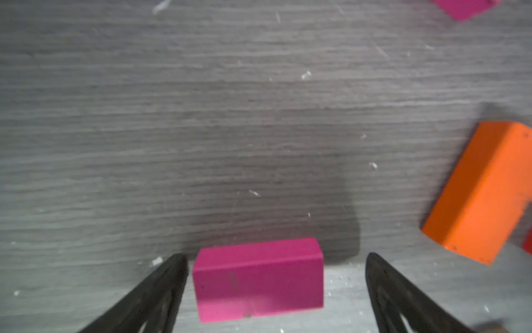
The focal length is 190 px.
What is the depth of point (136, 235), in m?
0.090
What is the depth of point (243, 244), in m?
0.095
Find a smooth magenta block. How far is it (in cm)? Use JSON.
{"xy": [257, 279], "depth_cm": 8.2}
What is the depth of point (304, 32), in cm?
7.8
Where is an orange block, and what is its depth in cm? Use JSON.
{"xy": [486, 194], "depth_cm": 8.2}
